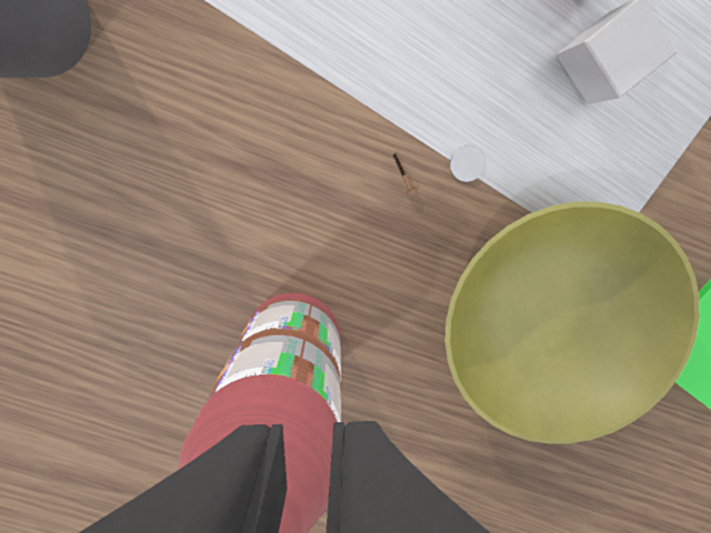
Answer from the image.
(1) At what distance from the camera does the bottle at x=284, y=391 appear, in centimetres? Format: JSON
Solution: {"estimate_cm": 18.9}
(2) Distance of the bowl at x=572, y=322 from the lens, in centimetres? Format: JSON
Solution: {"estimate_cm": 32.3}
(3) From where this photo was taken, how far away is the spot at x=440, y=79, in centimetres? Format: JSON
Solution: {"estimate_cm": 28.8}
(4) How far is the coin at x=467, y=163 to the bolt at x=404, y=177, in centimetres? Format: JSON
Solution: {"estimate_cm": 4.0}
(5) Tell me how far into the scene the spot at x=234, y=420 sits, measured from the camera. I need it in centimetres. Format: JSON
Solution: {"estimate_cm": 17.4}
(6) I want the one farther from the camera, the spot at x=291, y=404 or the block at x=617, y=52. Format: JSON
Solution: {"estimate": "block at x=617, y=52"}
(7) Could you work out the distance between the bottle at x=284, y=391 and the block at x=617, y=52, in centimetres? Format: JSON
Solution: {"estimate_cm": 24.1}
